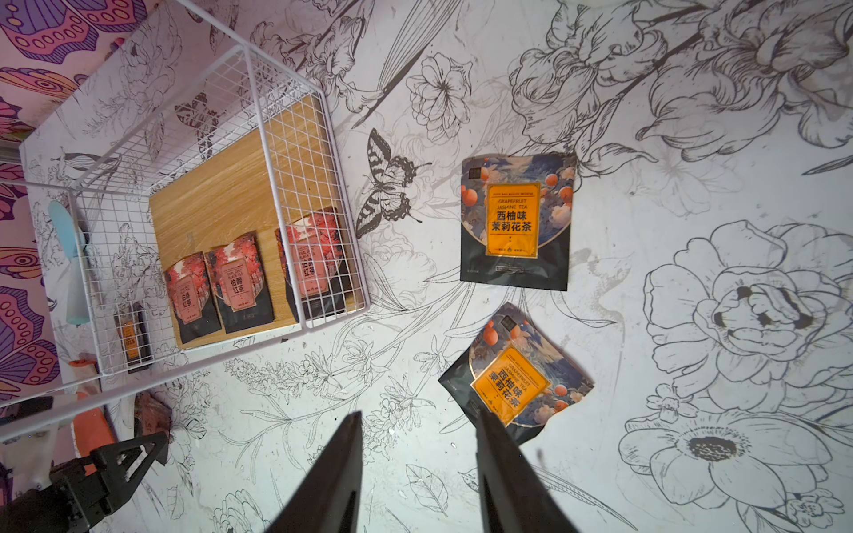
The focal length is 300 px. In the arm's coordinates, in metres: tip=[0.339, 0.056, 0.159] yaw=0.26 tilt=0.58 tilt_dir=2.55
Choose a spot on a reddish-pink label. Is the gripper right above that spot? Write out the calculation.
Reddish-pink label: pixel (235, 280)
Where the gripper would land: (497, 326)
Error right in the picture ≈ -0.275 m
Error up in the picture ≈ 0.023 m
Picture right, in the arm's axes = (cos(yaw), sin(yaw)) = (cos(0.26), sin(0.26)) = (0.966, 0.257)
Picture up, in the arm's axes = (-sin(yaw), cos(yaw)) = (-0.257, 0.966)
Move = error right × picture right + error up × picture up = -0.275 × (0.966, 0.257) + 0.023 × (-0.257, 0.966) = (-0.272, -0.048) m
Goal = tip + move = (0.339, 0.056) + (-0.272, -0.048) = (0.067, 0.008) m
Length of the move = √((-0.272)² + (-0.048)²) = 0.276 m
Lined up (within 0.02 m)? 0.276 ≥ 0.02, so no
